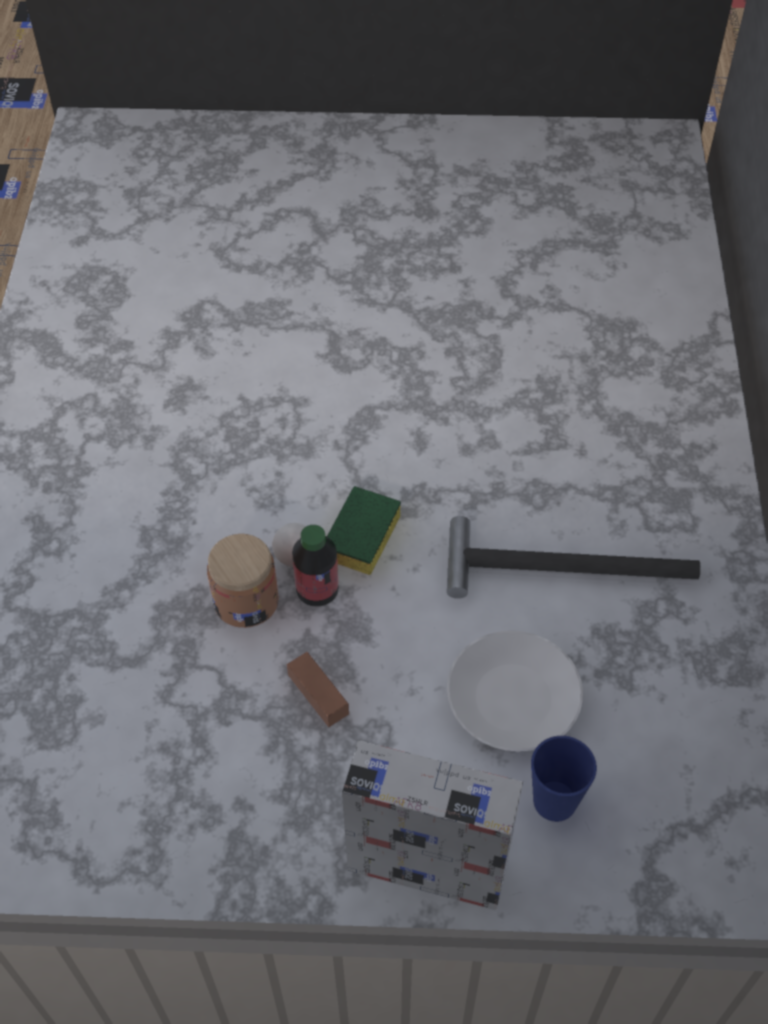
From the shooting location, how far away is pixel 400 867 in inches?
55.47

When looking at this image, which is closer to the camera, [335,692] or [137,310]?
[335,692]

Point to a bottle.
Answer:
(315, 567)

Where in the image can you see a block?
(318, 689)

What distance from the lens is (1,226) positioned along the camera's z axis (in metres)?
3.139

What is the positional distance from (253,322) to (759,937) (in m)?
1.089

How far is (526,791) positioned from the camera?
1516mm

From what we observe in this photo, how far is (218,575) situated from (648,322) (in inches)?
30.85

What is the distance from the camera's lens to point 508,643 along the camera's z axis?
1610 millimetres

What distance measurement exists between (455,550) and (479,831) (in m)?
0.482

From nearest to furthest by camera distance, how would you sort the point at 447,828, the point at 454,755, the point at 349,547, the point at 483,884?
the point at 447,828 < the point at 483,884 < the point at 454,755 < the point at 349,547

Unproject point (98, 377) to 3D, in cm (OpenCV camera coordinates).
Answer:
(-40.9, -19.3, 189.0)

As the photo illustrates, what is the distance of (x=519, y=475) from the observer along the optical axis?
1.783 metres

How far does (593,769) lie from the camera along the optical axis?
1432mm

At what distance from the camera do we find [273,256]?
203.4cm

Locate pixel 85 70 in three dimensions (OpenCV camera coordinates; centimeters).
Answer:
(-49.5, -73.3, 218.8)

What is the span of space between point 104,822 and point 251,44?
1.285m

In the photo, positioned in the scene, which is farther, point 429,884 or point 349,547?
point 349,547

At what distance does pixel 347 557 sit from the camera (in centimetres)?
167.6
